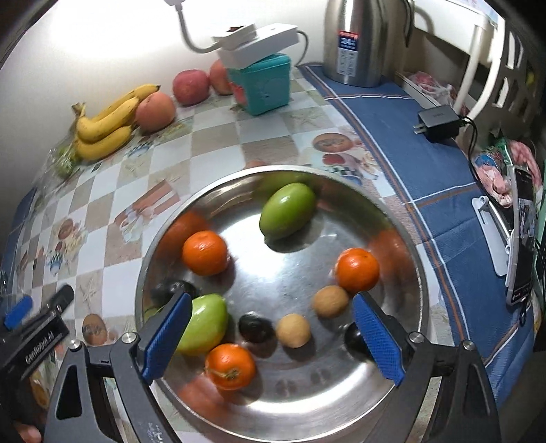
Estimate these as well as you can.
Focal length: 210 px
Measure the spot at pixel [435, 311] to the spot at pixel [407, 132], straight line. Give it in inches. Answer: Close to 10.2 inches.
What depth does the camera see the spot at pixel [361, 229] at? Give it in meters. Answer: 0.183 meters, roughly.
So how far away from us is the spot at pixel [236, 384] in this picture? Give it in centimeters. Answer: 11.5 centimeters from the camera.
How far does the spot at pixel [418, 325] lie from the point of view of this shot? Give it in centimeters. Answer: It's 11.7 centimeters away.
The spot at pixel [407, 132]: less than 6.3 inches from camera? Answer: No
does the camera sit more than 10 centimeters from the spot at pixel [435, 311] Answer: Yes
